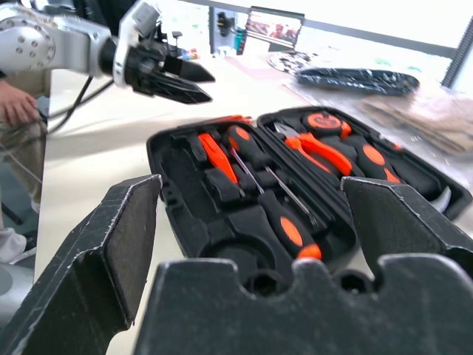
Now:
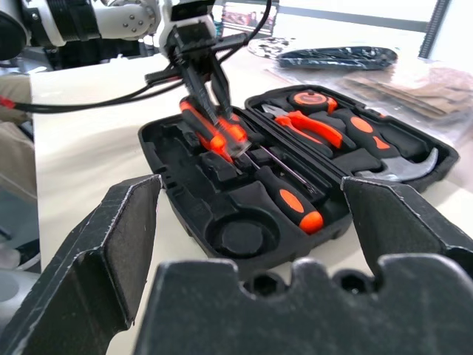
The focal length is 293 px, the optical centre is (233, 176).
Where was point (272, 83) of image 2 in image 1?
[287, 101]
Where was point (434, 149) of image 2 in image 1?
[447, 189]
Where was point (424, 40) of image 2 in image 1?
[450, 67]
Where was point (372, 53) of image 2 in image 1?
[394, 78]
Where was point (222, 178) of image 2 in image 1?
[224, 198]
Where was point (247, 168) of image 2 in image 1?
[250, 191]
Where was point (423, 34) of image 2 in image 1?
[449, 60]
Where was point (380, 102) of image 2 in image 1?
[396, 130]
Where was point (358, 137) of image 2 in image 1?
[369, 169]
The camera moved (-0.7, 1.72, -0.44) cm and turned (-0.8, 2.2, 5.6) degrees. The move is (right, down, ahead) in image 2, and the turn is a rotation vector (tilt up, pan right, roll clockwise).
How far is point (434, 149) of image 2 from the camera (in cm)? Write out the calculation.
Match in image 1: (447, 189)
Lens distortion: small
Corrected for the turn = (447, 189) rotated by (0.8, -2.2, -5.6) degrees = (430, 165)
Parallax in y = 165 - 149 = 16 px
Pixels from centre = 165 - 176 = -11 px
Depth = (focal length × move down - pixels from centre × move ahead) / parallax = (293 × 1.72 - (-11) × (-0.44)) / 16 = (503.96 - 4.84) / 16 = 499.12 / 16 = 31.2 cm
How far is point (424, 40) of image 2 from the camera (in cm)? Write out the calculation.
Match in image 1: (450, 67)
Lens distortion: small
Corrected for the turn = (450, 67) rotated by (0.8, -2.2, -5.6) degrees = (423, 46)
Parallax in y = 46 - 40 = 6 px, too small to triangulate
Depth ≈ 86.5 cm
